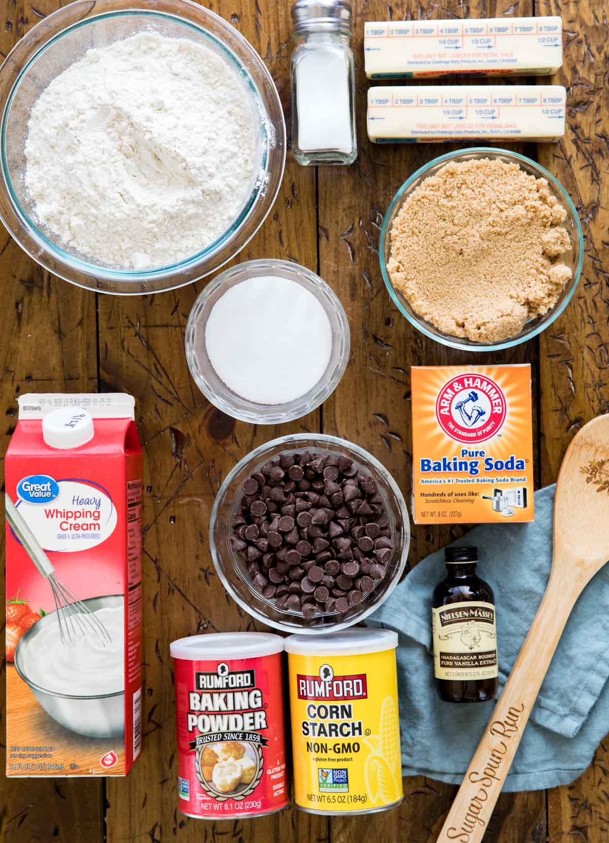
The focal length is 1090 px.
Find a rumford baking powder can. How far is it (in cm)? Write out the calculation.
Position in the image: (229, 725)
Edges: (228, 632), (231, 817)
Size in the image = sqrt((231 - 228)^2 + (817 - 632)^2) = 185 px
True size: about 10.8 cm
Depth = focal length * true size / size in the image = 1090 * 10.8 / 185 = 63.6 cm
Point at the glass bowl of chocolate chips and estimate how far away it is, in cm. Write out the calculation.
Position in the image: (309, 533)
Edges: (217, 496), (403, 570)
Size in the image = sqrt((403 - 217)^2 + (570 - 496)^2) = 200 px
True size: about 12.2 cm
Depth = focal length * true size / size in the image = 1090 * 12.2 / 200 = 66.5 cm
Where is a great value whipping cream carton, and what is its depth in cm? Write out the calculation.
Position in the image: (72, 586)
Edges: (72, 775), (76, 397)
Size in the image = sqrt((76 - 72)^2 + (775 - 397)^2) = 378 px
True size: about 22.3 cm
Depth = focal length * true size / size in the image = 1090 * 22.3 / 378 = 64.3 cm
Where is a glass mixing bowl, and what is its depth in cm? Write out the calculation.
Position in the image: (568, 258)
Edges: (379, 258), (583, 238)
Size in the image = sqrt((583 - 379)^2 + (258 - 238)^2) = 205 px
True size: about 12.6 cm
Depth = focal length * true size / size in the image = 1090 * 12.6 / 205 = 67.0 cm
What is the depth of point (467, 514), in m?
0.658
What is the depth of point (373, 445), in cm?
69.7
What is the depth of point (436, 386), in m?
0.654
